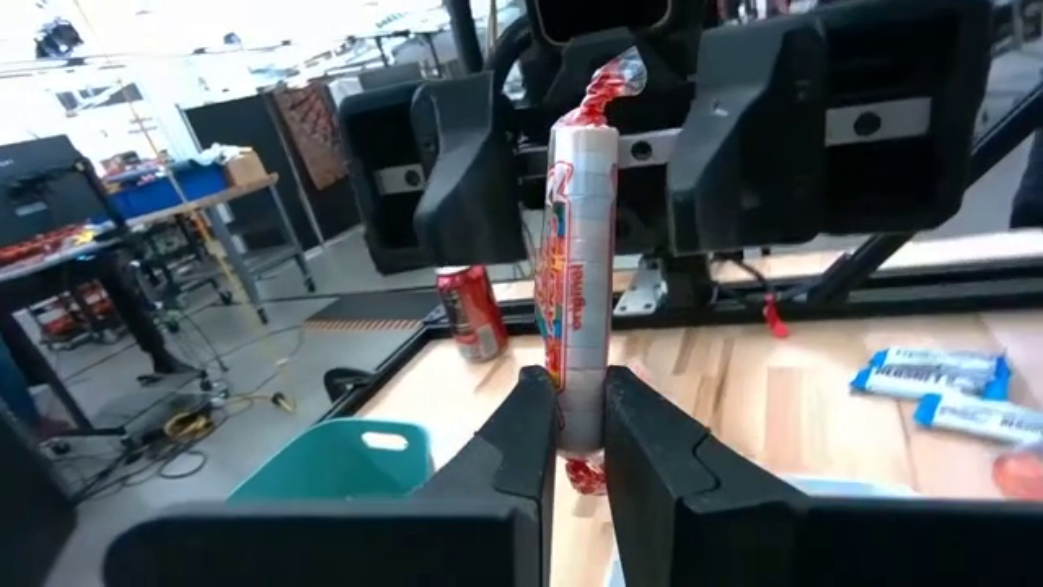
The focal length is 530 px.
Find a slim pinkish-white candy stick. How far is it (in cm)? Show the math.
Pixel: (580, 245)
Opposite edges: (563, 457), (599, 69)
Span in the image = √((599 - 563)² + (457 - 69)²) = 390 px
Real span ≈ 7.8 cm
Distance from the camera = focal length × real span / span in the image = 530 × 7.8 / 390 = 10.6 cm
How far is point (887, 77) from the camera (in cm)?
14.1
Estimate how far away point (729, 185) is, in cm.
10.8
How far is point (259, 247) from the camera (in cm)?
459.8
